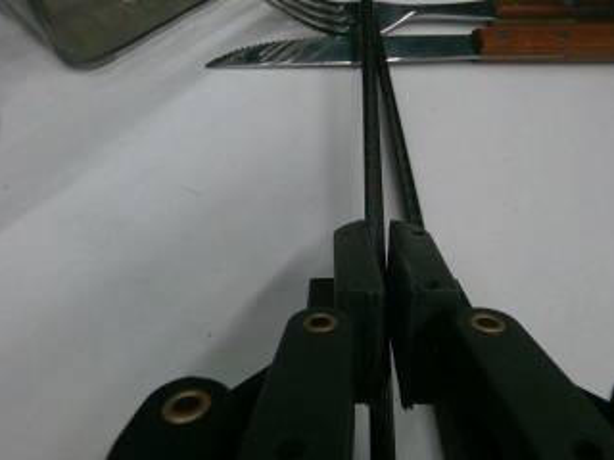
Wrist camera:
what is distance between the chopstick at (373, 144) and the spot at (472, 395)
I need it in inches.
It's about 3.4 inches.
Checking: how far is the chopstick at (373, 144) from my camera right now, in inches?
I'd estimate 5.1 inches.
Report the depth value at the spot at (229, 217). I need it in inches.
Depth: 5.2 inches.
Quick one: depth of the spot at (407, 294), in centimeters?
The camera is 7.6 centimeters from the spot at (407, 294).
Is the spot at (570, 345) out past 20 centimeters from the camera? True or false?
false
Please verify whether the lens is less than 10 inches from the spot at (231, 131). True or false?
true
